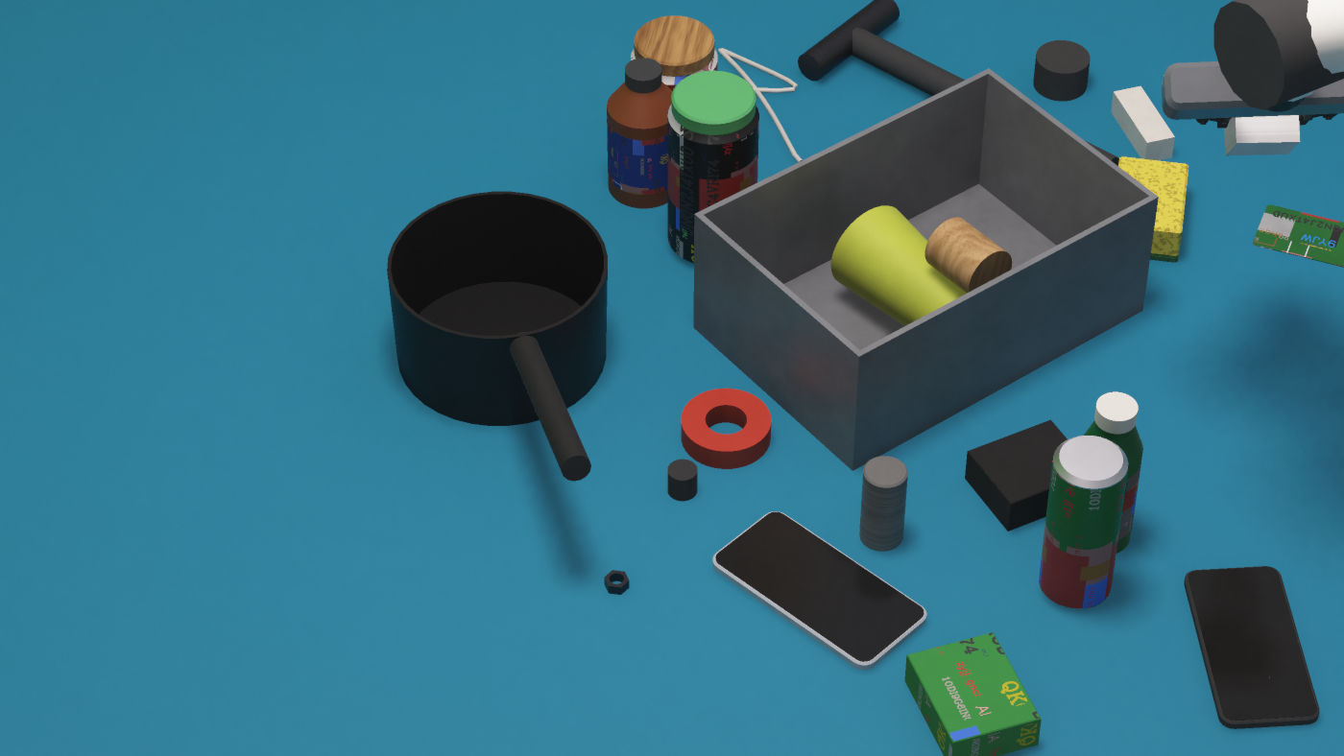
Prompt: I'd like the distance from the camera to the spot at (1284, 245). [m] Format: JSON
Response: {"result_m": 2.64}

Prompt: I'd like the distance from the camera to the box seen at (972, 698). [m] Format: JSON
Response: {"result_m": 2.25}

Prompt: I'd like the distance from the camera to the bottle seen at (638, 136). [m] Format: JSON
Response: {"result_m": 2.62}

